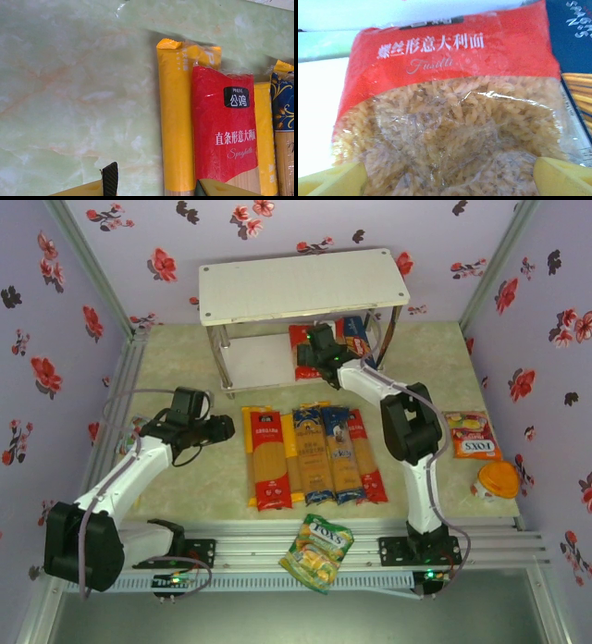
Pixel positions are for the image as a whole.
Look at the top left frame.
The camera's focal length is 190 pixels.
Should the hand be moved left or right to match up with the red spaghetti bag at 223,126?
right
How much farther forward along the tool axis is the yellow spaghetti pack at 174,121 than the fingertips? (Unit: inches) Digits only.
3.8
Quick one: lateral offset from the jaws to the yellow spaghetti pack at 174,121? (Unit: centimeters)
right: 1.7
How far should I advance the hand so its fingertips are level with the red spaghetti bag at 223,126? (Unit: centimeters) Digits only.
8.3
